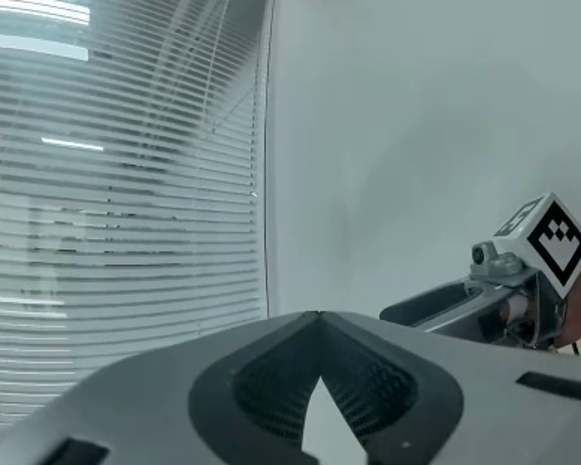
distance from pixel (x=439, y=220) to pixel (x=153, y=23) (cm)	85.5
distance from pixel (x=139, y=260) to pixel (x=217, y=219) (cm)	18.2
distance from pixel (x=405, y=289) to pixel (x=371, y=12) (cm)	93.5
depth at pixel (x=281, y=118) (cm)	58.6
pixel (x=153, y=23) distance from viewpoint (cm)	38.0
